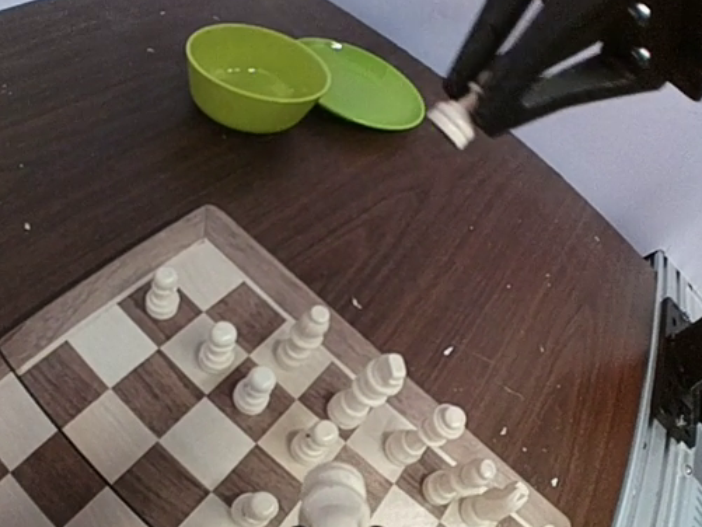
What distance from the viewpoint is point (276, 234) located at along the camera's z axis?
302 mm

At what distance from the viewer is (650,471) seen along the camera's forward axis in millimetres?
316

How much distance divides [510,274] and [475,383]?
0.400 feet

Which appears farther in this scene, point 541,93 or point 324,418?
point 324,418

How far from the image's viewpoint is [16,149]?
0.256 m

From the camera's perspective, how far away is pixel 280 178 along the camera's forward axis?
1.102ft

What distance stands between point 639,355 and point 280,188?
0.371 meters

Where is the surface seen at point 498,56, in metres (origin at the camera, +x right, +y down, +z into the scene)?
(0.048, -0.067, 0.139)

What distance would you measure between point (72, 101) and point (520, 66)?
0.319 meters

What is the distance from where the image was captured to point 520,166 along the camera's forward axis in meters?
0.515

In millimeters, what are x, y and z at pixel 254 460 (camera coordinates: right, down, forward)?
(-41, 83, 186)

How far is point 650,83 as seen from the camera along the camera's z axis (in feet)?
0.457

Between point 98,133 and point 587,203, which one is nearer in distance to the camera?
point 98,133

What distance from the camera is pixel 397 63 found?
0.549 m

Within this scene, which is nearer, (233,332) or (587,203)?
(233,332)

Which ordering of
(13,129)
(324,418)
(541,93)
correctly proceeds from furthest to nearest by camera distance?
(13,129) > (324,418) > (541,93)

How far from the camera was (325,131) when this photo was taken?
396 mm

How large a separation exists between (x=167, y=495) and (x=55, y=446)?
0.050 meters

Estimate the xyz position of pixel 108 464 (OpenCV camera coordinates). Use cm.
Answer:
(-9.6, 7.8, 15.8)

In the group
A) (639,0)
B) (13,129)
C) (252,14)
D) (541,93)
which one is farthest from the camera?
(252,14)

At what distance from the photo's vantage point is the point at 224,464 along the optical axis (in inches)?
7.05

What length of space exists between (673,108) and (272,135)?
0.496 m

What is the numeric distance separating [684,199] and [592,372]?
0.355 metres
